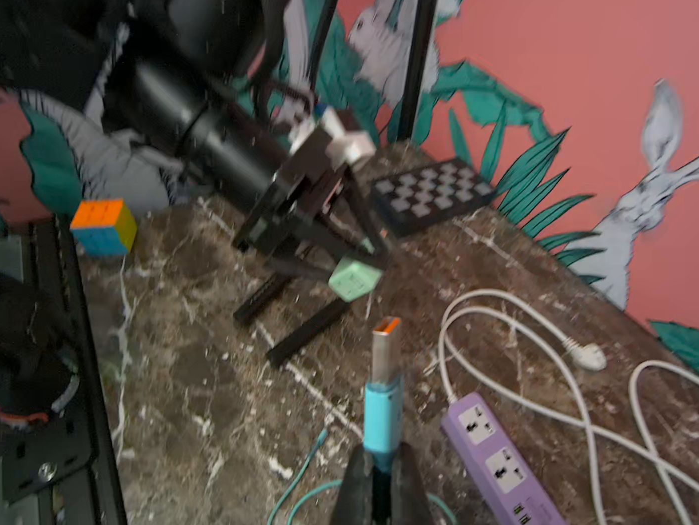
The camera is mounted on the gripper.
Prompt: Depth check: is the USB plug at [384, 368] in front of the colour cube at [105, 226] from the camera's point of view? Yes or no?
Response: Yes.

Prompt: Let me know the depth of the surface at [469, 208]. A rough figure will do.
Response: 0.67 m.

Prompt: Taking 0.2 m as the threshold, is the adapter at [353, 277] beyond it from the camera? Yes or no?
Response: Yes.

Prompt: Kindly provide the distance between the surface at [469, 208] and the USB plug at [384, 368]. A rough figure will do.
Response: 0.65 m.

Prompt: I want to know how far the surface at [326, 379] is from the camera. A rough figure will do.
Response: 0.44 m.

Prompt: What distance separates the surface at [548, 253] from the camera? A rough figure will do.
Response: 0.61 m.

